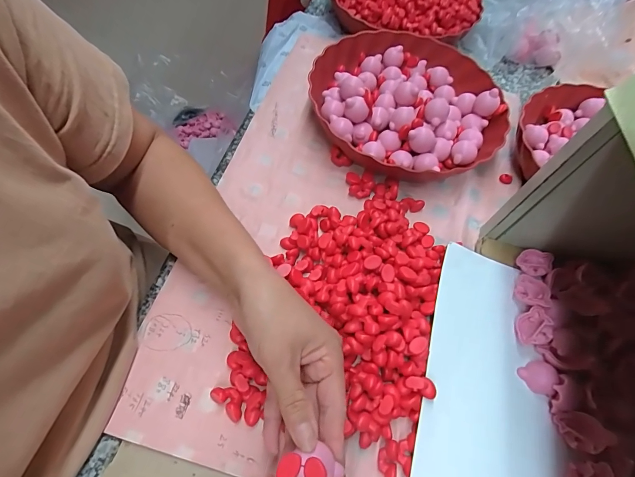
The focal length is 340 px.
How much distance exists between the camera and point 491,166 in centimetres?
43.7

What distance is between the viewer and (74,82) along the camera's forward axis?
22.2 cm

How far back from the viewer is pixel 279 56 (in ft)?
1.638

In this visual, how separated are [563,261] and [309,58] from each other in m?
0.419

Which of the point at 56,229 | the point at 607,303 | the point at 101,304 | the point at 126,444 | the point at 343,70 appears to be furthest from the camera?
the point at 343,70

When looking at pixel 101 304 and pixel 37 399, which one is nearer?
pixel 37 399

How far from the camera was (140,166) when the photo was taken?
0.321 m

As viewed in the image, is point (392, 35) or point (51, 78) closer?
point (51, 78)

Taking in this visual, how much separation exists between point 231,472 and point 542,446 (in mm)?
248

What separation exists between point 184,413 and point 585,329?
1.154ft

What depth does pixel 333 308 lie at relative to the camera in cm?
30.3

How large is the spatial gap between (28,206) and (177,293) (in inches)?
6.20

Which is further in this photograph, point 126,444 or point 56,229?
point 126,444

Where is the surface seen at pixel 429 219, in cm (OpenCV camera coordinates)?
(12.8, -2.2, 39.1)

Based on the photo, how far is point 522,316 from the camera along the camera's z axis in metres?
0.321

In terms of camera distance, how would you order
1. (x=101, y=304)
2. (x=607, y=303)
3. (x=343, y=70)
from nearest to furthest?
(x=101, y=304) → (x=607, y=303) → (x=343, y=70)

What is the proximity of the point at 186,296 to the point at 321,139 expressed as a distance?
0.243 metres

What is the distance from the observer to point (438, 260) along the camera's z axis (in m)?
0.355

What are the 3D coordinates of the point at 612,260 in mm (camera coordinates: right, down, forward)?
(279, 21, 325)

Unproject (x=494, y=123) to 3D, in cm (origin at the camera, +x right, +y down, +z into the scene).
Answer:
(22.0, -14.3, 42.9)

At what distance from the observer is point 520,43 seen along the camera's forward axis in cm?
51.6

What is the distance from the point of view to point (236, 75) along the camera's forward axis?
1.181m

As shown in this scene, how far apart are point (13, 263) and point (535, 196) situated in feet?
1.229
